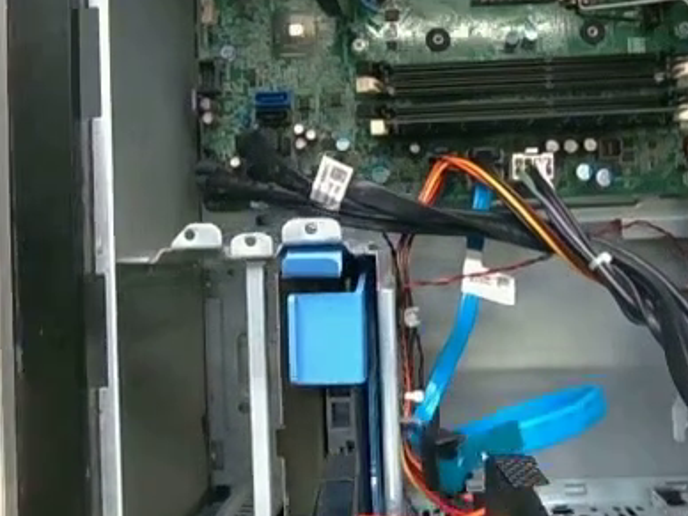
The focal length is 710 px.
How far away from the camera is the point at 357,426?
211 millimetres

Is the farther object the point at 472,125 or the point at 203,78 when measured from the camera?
the point at 203,78

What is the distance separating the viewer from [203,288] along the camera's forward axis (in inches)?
14.39

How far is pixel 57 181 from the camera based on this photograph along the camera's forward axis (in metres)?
0.20

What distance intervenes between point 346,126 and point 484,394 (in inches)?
5.94

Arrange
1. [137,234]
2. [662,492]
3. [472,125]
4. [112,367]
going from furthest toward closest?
[662,492] → [472,125] → [137,234] → [112,367]

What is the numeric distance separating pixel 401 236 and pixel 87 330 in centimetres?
13.5

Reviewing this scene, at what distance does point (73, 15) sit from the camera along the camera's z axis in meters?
0.20

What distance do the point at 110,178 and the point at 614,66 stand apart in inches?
9.38

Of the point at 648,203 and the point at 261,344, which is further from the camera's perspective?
the point at 648,203

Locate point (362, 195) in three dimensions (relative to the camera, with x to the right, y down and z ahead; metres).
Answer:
(0.007, -0.025, 0.276)

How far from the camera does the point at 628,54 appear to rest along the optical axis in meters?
0.32

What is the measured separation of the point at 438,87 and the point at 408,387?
5.55 inches

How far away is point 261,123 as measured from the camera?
342mm

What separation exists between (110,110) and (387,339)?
0.343 feet

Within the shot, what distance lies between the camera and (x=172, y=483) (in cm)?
29.6

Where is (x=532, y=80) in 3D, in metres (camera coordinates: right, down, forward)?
(0.089, -0.084, 0.325)

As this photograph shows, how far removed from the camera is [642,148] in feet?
1.07

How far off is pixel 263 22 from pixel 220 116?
52 millimetres

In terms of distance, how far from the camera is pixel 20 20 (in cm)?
19.6

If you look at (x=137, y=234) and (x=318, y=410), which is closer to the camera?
(x=318, y=410)

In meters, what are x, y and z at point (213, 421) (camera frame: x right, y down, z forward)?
(-0.066, 0.083, 0.368)

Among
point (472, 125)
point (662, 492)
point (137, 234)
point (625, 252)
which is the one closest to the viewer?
point (137, 234)
